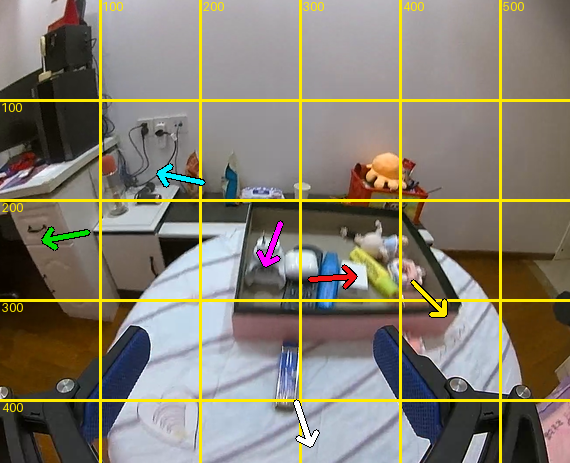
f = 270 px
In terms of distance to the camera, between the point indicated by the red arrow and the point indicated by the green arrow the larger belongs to the point indicated by the green arrow.
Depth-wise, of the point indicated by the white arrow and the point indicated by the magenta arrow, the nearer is the point indicated by the white arrow.
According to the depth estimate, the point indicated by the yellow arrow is 28.0 cm from the camera.
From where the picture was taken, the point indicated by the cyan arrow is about 119.5 cm away.
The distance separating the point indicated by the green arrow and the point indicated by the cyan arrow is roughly 63.9 cm.
